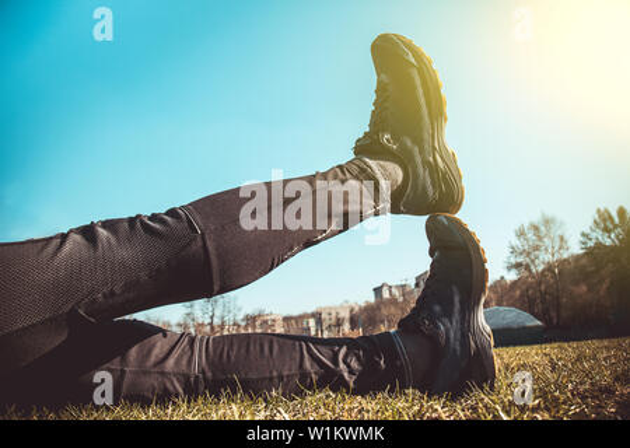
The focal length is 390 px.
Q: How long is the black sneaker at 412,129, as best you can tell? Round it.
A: I'd guess 28 centimetres.
